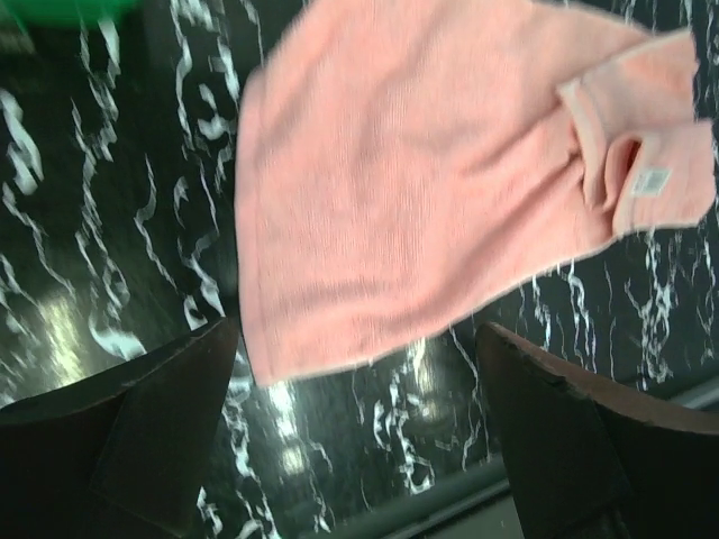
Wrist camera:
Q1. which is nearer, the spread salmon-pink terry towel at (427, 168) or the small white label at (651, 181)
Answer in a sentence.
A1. Of the spread salmon-pink terry towel at (427, 168) and the small white label at (651, 181), the one in front from the camera's view is the spread salmon-pink terry towel.

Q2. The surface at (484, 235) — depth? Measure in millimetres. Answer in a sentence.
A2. The distance between the lens and the surface at (484, 235) is 380 millimetres.

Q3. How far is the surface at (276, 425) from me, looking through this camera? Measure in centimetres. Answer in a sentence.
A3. The surface at (276, 425) lies at roughly 31.2 centimetres from the camera.

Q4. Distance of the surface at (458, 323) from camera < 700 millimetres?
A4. yes

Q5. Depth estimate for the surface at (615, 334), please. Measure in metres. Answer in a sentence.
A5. From the viewpoint of this photo, the surface at (615, 334) is 0.459 metres away.

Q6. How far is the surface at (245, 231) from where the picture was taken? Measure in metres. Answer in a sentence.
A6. Looking through the camera, the surface at (245, 231) is about 0.297 metres away.

